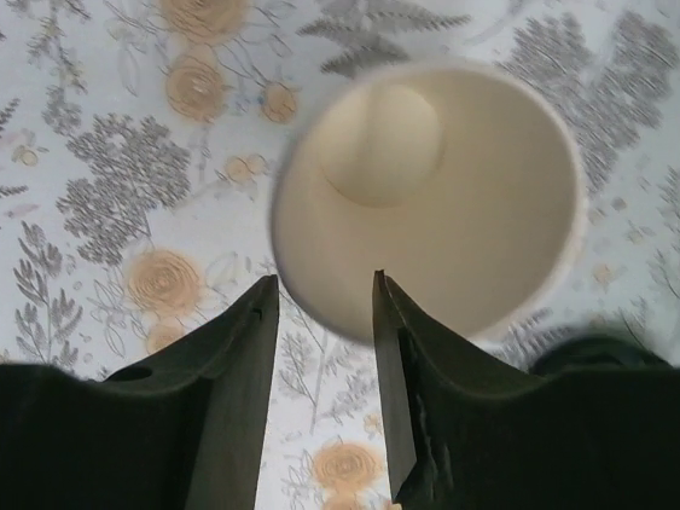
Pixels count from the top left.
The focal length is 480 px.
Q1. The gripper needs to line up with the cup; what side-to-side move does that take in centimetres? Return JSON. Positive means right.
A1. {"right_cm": 5.9}

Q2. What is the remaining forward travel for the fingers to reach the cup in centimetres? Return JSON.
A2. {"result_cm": 3.3}

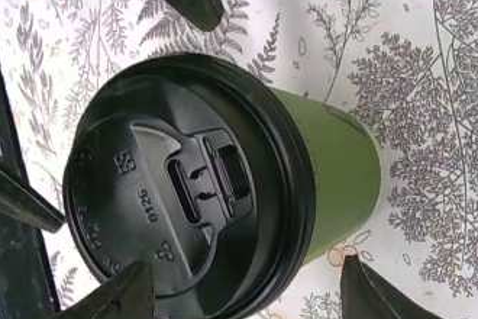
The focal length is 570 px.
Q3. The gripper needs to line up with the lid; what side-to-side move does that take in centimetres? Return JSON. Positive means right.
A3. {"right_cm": -1.8}

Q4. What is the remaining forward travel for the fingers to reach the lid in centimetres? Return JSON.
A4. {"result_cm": 3.3}

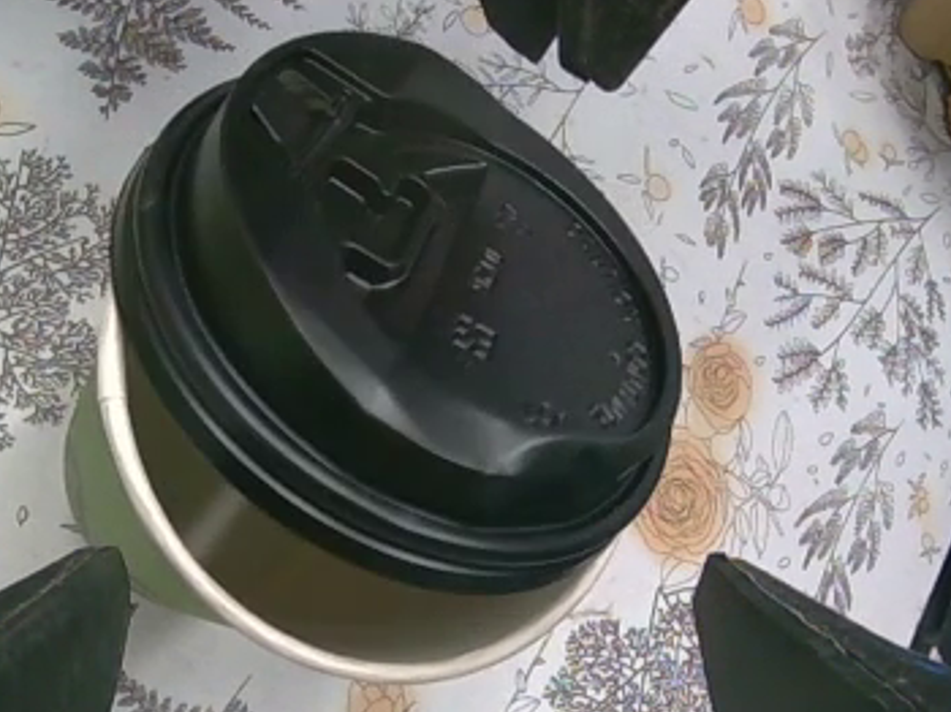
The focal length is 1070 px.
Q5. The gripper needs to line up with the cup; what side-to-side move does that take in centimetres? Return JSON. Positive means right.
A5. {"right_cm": -0.4}

